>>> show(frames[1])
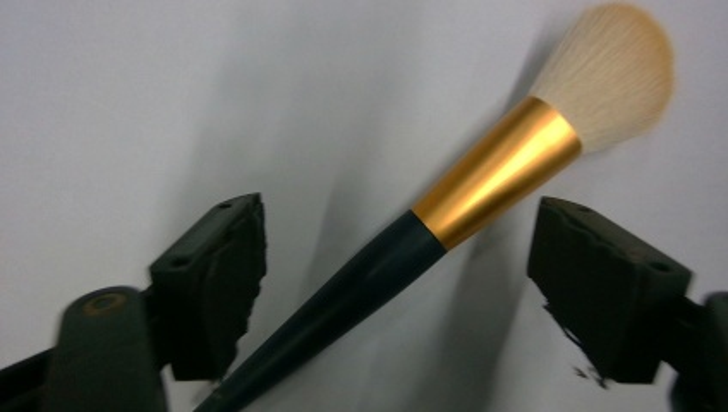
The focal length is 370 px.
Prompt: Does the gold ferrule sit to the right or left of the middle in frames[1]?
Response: right

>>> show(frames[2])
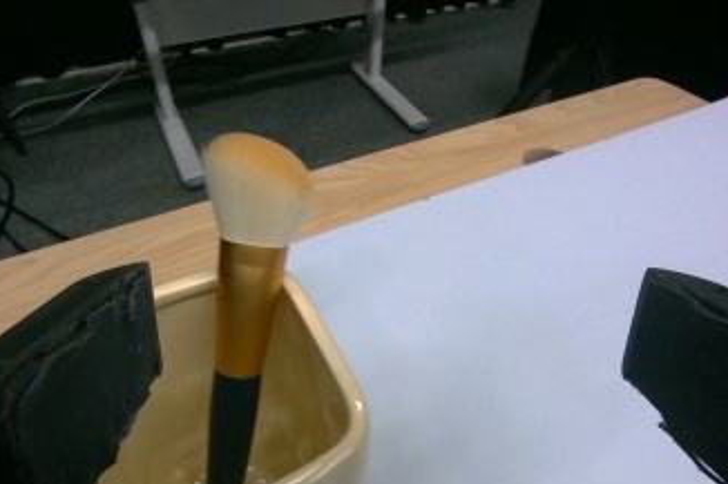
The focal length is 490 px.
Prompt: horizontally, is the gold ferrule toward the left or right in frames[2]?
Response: left

